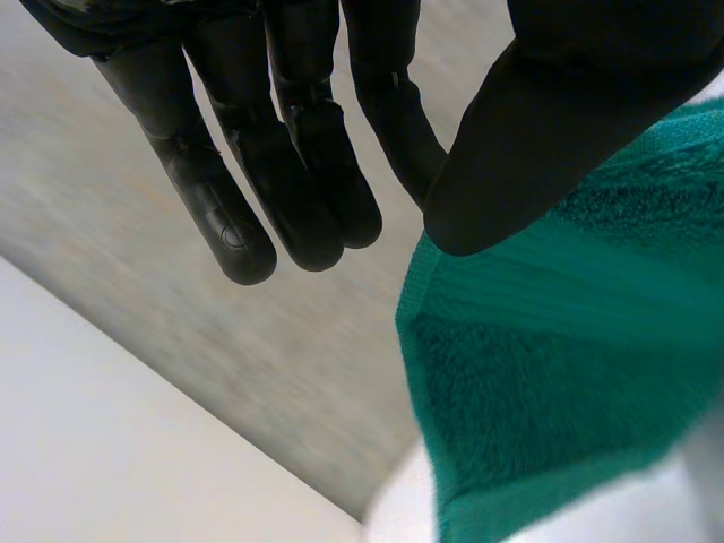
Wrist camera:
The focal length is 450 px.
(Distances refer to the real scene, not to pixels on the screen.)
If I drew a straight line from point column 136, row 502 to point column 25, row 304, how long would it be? ~35.2 centimeters
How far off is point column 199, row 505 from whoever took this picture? ~52.8 centimeters
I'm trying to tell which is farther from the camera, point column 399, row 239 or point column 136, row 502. point column 399, row 239
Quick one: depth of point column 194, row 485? ~54.9 centimeters
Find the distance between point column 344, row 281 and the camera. ~71.5 centimeters
